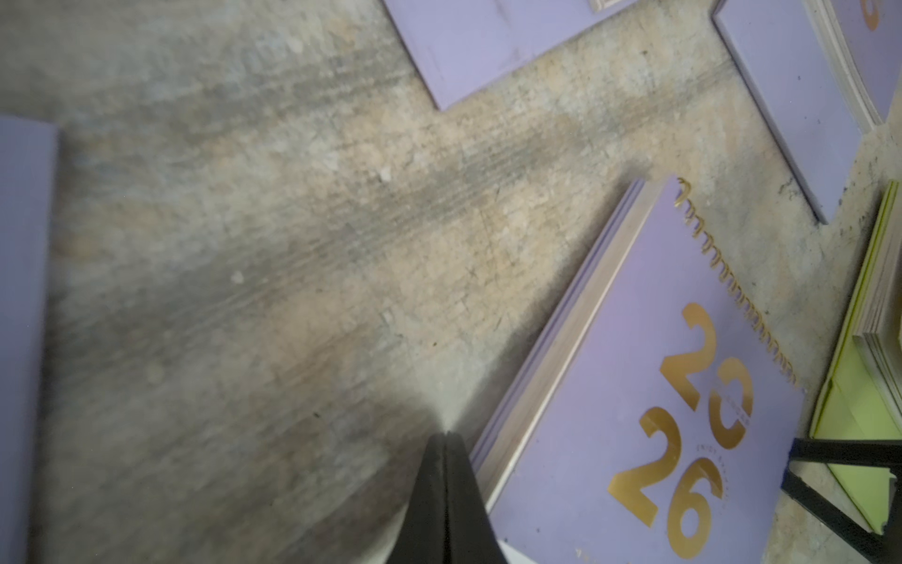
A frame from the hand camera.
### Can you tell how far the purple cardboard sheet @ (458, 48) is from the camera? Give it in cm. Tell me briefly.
9.7 cm.

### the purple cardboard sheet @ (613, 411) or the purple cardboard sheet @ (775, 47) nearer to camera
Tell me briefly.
The purple cardboard sheet @ (613, 411) is nearer the lens.

